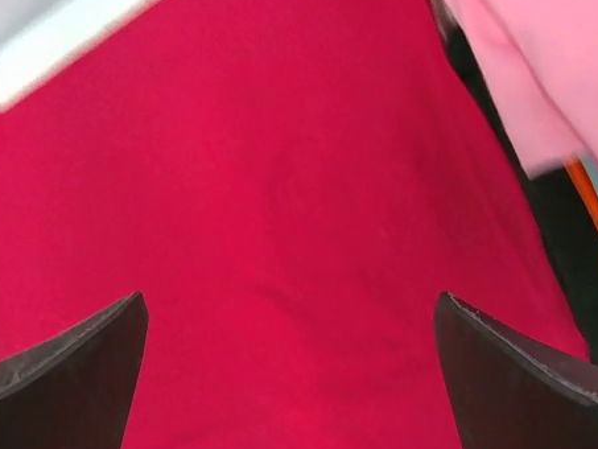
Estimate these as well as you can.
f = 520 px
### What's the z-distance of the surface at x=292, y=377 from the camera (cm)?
The surface at x=292, y=377 has a depth from the camera of 31.2cm.

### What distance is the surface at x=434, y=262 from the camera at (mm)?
Measured from the camera, the surface at x=434, y=262 is 287mm away.

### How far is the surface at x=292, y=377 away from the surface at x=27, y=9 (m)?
The direct distance between the surface at x=292, y=377 and the surface at x=27, y=9 works out to 0.399m.

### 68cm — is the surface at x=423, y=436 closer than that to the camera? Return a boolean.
true

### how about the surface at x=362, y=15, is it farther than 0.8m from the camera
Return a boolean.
false

